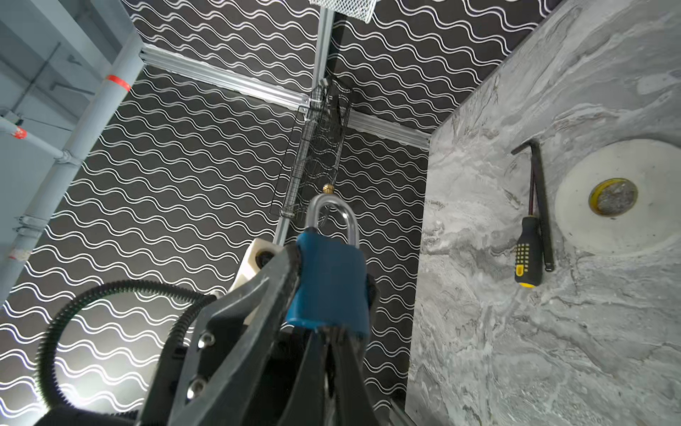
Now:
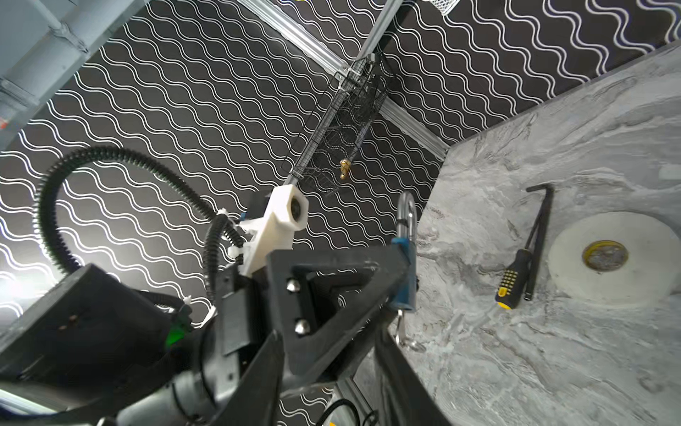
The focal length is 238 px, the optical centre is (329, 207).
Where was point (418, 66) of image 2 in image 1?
[371, 73]
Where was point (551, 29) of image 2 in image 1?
out of view
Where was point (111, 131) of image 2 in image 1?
[105, 234]
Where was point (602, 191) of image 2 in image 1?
[586, 129]
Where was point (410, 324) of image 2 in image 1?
[443, 331]
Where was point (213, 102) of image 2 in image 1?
[192, 175]
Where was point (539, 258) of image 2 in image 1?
[548, 220]
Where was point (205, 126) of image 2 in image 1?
[190, 199]
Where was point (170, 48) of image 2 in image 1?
[143, 141]
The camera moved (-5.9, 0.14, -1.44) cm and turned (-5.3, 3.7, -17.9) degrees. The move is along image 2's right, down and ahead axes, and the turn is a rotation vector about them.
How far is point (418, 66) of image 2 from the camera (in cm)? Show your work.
In image 1: (371, 73)
Lens distortion: small, but non-square pixels can throw off triangulation
Estimated depth ~ 64.7 cm
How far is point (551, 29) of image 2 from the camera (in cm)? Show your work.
In image 1: out of view, so can't triangulate
Estimated depth ~ 44.8 cm
